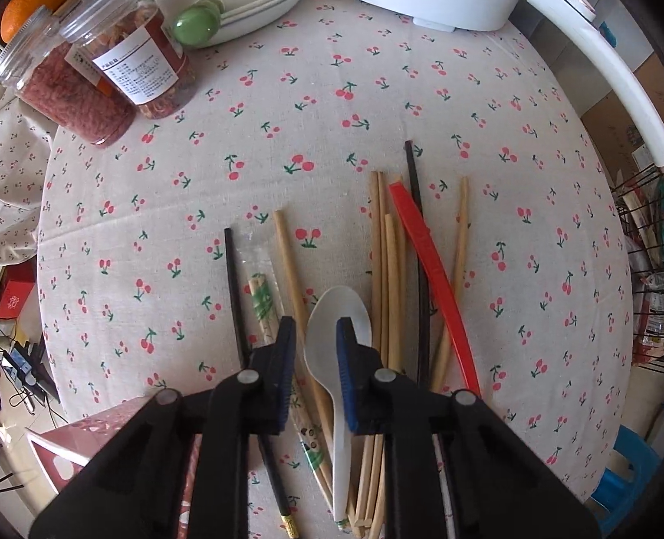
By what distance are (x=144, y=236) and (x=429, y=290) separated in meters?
0.181

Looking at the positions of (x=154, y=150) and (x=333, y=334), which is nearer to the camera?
(x=333, y=334)

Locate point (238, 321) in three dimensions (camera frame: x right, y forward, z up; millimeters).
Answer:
(-51, 139, -29)

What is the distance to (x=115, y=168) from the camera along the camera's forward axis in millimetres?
147

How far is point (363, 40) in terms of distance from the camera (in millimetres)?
157

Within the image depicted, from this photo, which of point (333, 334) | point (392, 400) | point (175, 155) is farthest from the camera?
point (175, 155)

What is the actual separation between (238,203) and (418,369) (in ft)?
0.458

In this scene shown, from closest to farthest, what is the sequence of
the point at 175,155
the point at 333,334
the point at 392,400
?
the point at 392,400 < the point at 333,334 < the point at 175,155

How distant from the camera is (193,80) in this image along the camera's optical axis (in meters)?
0.145

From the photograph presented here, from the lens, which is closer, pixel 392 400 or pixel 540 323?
pixel 392 400

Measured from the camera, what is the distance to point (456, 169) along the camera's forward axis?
0.489 feet

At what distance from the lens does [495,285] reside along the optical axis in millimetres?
143

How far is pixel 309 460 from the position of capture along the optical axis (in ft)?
0.423

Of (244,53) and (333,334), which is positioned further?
(244,53)

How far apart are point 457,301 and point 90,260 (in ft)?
0.843

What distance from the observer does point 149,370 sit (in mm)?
139

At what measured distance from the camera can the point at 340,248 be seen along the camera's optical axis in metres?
0.145

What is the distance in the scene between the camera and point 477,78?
0.155 metres

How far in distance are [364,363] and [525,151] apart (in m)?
0.195

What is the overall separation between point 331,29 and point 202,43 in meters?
0.109

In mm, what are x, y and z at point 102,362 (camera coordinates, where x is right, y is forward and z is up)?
(-172, 137, -74)

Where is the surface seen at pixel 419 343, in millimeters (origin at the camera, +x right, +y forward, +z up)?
(48, 135, -40)

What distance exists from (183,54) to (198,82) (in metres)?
0.032
